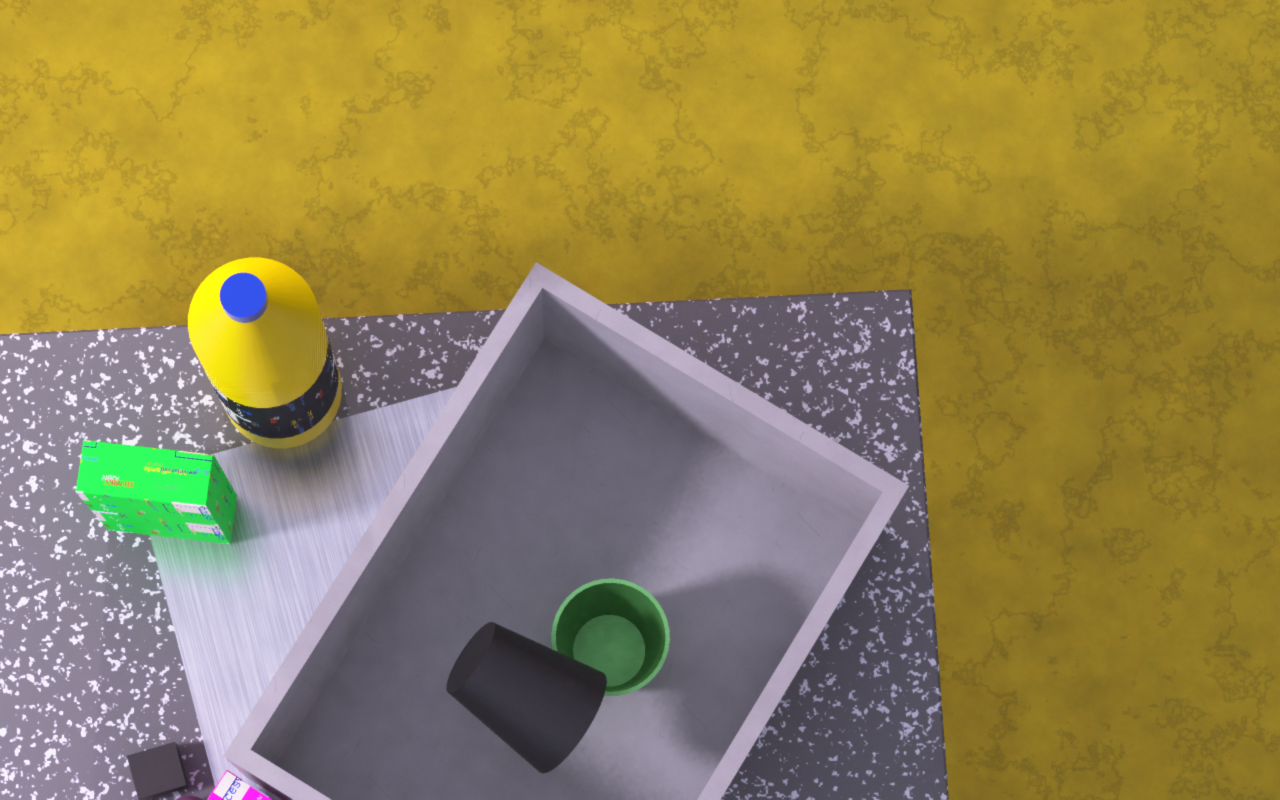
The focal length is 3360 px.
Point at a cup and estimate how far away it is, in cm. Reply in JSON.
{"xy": [527, 694], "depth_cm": 227.9}
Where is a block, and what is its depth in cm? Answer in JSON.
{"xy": [158, 771], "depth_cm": 240.1}
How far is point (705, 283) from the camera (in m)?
3.31
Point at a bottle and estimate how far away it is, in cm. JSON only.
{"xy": [266, 351], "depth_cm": 221.9}
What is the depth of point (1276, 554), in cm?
327.1
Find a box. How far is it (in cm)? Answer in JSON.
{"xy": [157, 491], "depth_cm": 229.3}
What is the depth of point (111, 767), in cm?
242.3
